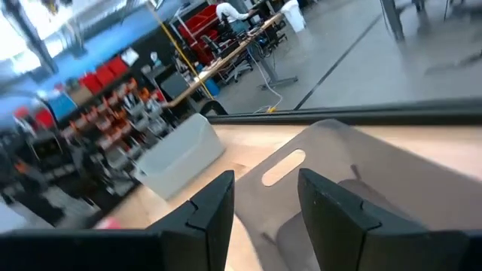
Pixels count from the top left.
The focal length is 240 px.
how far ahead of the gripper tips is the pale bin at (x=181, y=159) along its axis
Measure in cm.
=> Approx. 36.4 centimeters.
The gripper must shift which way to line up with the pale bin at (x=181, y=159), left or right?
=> Left!
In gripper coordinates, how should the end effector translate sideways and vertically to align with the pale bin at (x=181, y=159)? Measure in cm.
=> Left 13.7 centimeters, down 16.7 centimeters.
